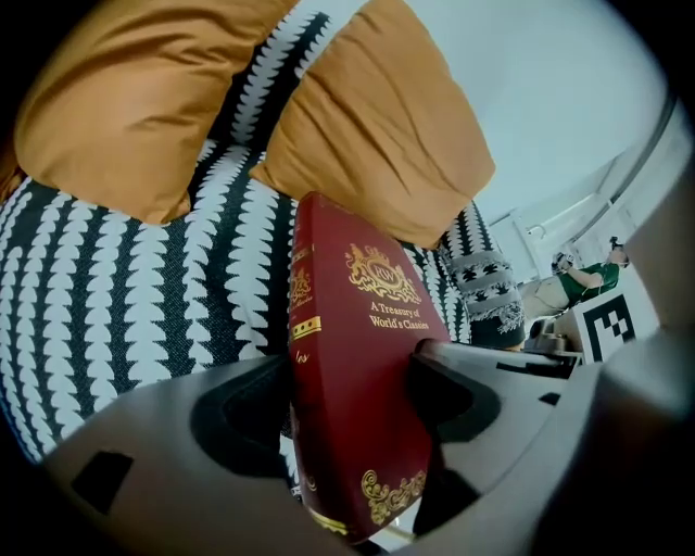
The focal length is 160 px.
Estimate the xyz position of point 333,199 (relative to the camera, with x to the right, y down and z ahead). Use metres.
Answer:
(-0.023, -0.120, 0.239)

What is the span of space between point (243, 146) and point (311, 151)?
176mm

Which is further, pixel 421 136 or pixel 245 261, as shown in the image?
pixel 421 136

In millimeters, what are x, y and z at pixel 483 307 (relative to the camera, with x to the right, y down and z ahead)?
(381, 87, 384)

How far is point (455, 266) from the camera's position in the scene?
453 millimetres

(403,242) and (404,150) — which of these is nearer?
(404,150)

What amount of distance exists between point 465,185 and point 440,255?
219 mm

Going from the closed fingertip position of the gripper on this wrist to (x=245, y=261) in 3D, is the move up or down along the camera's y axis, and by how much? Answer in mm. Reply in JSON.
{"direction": "up", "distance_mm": 70}

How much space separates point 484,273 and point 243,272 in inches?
21.53

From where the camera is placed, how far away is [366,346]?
82 mm

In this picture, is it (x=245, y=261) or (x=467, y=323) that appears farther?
(x=467, y=323)

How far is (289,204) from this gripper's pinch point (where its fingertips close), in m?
0.21

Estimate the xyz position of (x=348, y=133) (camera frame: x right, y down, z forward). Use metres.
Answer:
(-0.001, -0.188, 0.174)

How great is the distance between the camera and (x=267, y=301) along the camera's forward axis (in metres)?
0.15

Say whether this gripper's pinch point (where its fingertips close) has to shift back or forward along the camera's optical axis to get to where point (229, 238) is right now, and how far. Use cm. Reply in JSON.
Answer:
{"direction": "forward", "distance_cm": 3.9}

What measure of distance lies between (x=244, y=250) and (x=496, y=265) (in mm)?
567

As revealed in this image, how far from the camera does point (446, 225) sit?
40.2 cm

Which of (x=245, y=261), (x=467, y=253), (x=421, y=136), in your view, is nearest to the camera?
(x=245, y=261)

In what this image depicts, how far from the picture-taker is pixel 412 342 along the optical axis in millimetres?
103

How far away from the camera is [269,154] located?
190 millimetres

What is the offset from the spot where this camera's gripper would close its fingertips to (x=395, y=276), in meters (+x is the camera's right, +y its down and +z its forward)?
(0.030, -0.054, 0.021)

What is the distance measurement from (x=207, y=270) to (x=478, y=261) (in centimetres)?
57.6

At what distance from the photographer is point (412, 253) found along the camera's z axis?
376mm

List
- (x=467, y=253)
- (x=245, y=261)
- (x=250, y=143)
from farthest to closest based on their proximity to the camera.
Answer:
(x=467, y=253) > (x=250, y=143) > (x=245, y=261)

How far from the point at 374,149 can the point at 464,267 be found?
417 mm

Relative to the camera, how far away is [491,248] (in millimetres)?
385

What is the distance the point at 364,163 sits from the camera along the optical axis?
8.14 inches
